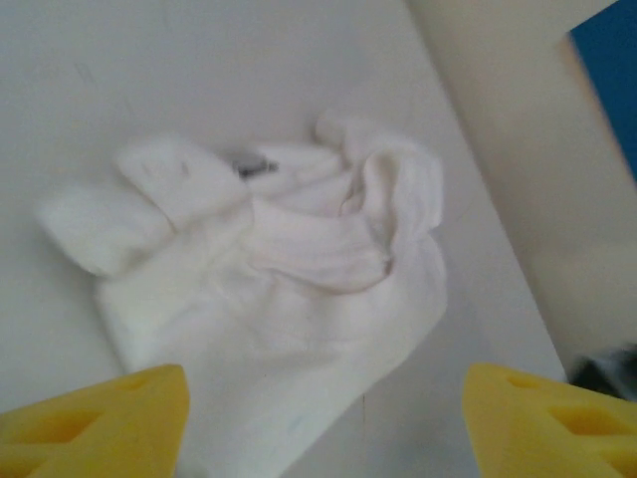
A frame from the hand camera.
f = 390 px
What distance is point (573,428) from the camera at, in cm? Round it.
7
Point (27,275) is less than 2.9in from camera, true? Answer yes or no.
No.
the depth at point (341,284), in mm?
214
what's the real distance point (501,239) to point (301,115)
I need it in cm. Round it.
29
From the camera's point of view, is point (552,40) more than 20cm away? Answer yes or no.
Yes.
